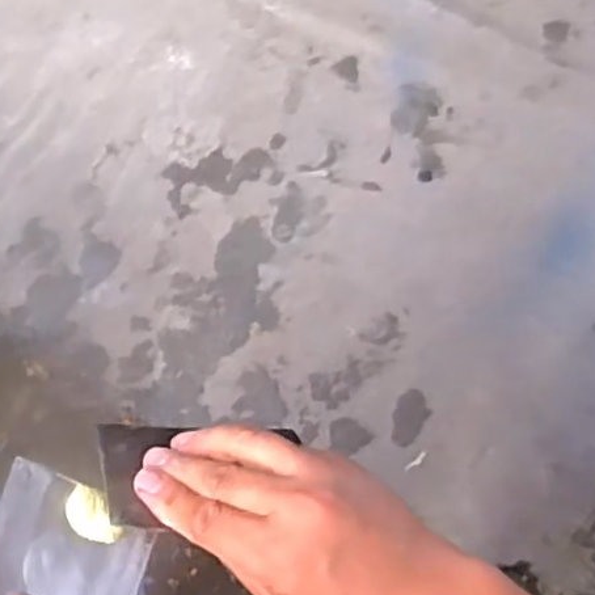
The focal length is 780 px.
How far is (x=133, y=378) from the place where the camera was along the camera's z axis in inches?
53.67

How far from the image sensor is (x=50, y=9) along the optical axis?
1.505 m

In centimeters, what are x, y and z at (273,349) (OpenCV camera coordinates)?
(-4.5, 9.3, 140.2)

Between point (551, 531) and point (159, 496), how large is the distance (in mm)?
1215

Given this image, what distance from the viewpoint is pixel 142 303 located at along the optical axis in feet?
4.619

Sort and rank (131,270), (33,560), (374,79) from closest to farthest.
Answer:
1. (33,560)
2. (131,270)
3. (374,79)

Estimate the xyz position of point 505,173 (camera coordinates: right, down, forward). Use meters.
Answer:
(0.381, -0.228, 1.537)

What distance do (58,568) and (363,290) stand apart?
1128 mm

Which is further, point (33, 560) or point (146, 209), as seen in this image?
point (146, 209)

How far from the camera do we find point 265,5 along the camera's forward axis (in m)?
1.589

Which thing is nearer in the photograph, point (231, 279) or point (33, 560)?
point (33, 560)

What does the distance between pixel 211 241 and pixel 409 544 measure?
113.5 cm

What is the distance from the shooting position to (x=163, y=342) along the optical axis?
4.598 feet

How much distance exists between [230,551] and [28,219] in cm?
121.9

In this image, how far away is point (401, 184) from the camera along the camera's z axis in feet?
4.885

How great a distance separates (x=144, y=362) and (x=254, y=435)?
1063mm

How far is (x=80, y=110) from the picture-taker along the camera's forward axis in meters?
1.465

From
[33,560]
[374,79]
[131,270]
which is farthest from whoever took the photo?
[374,79]

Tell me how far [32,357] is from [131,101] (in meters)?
0.520

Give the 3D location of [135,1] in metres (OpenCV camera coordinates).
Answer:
(-0.315, -0.571, 1.520)

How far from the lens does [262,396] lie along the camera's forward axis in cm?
139.6

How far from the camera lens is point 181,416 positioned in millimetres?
1377

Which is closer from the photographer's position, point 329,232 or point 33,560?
point 33,560
